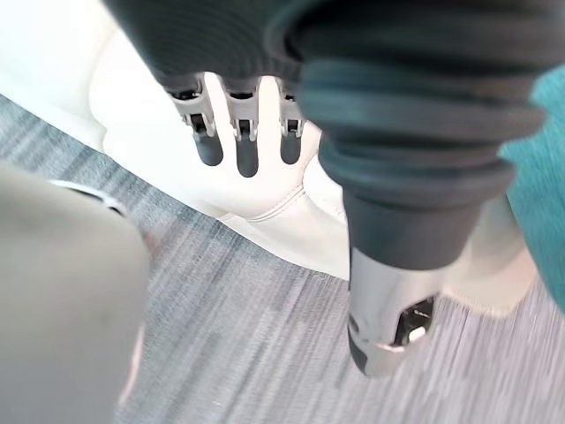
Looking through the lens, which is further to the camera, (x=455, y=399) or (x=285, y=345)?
(x=455, y=399)

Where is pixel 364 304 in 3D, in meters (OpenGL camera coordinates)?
(0.020, -0.023, -0.072)

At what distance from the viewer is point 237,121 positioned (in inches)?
5.99

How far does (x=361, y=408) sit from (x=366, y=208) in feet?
3.07

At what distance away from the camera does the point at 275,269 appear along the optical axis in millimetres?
668

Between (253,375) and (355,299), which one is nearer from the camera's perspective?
(355,299)

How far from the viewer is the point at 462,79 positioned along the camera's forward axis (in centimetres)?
4.1

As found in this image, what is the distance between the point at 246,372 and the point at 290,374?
116 mm

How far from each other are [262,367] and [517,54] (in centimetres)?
72.7

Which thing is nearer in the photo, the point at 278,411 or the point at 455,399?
the point at 278,411

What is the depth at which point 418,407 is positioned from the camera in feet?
3.02

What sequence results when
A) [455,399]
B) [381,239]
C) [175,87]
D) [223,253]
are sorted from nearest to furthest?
1. [381,239]
2. [175,87]
3. [223,253]
4. [455,399]

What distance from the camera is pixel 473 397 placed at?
43.02 inches

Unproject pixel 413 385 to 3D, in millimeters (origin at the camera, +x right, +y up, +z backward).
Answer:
(412, -554, -899)

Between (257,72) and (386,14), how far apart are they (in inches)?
1.45

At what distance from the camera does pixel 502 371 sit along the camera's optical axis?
1.22 m

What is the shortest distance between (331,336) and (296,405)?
0.19m

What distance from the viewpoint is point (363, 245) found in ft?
0.21

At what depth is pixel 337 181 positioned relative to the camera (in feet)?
0.19

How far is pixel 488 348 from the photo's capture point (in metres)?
1.15

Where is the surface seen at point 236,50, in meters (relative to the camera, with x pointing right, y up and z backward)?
(-0.012, 0.038, -0.060)

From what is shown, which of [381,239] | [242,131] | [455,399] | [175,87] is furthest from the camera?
[455,399]

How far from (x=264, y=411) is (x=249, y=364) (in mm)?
131
